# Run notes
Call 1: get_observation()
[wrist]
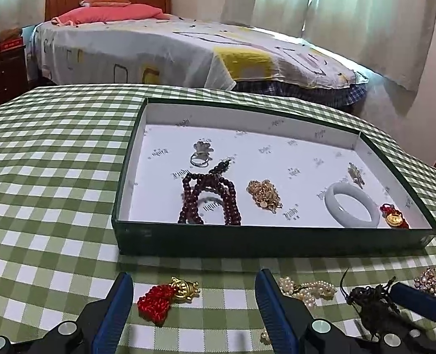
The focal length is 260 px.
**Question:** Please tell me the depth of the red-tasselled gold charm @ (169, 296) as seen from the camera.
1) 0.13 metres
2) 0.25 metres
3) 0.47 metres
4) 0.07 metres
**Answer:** 1

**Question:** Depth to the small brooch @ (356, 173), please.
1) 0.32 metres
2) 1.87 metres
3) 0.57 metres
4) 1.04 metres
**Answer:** 1

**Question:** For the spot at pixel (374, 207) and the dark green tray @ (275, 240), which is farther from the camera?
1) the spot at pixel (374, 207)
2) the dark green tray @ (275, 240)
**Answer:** 1

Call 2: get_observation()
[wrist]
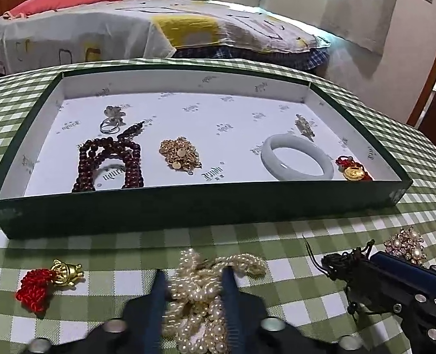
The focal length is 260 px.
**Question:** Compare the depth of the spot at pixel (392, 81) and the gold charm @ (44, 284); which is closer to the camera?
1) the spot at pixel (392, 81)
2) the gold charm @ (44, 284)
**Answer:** 2

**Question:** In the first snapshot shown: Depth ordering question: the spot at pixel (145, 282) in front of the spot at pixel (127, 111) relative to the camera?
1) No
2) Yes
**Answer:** 2

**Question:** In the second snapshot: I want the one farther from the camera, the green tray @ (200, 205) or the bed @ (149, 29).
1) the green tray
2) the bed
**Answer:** 2

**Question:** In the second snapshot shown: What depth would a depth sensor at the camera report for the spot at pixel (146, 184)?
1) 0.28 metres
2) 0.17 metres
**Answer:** 2

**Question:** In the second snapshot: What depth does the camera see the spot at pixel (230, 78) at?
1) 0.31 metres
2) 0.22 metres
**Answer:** 1

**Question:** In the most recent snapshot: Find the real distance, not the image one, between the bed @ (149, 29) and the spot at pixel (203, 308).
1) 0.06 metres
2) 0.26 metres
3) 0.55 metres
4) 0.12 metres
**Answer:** 3

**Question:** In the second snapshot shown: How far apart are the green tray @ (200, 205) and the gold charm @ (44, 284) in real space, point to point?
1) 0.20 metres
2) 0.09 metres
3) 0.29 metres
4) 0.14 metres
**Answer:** 2

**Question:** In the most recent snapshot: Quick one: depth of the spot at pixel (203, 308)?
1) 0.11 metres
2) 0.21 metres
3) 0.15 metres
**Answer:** 1

